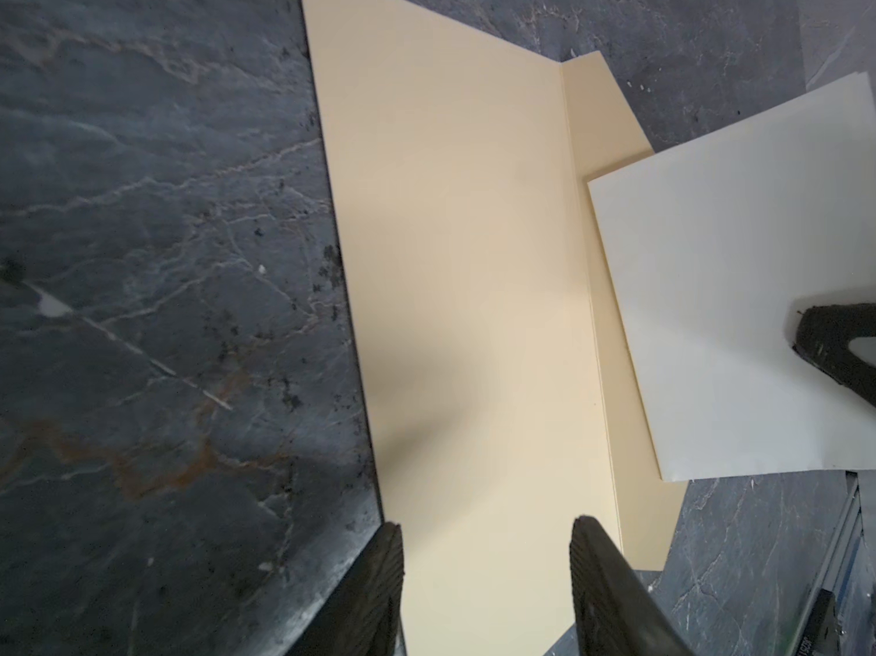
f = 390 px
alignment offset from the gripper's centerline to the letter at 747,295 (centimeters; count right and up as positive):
[10, 3]
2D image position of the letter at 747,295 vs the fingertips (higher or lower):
higher
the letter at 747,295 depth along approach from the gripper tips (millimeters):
80
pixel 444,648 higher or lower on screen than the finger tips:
lower
